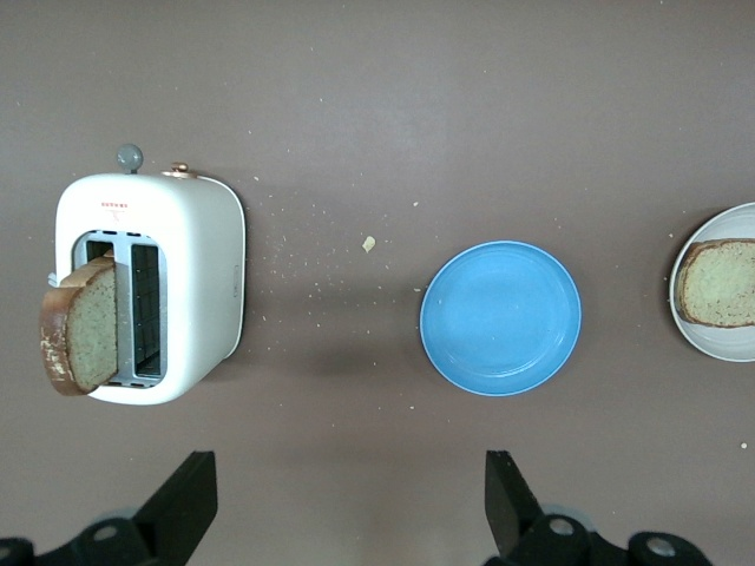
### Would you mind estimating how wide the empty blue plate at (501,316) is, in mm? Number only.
200

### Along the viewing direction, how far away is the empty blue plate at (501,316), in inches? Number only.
22.8

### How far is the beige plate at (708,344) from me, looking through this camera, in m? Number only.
0.571

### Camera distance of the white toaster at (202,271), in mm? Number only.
438

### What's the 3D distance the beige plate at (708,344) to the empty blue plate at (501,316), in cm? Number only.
26.2

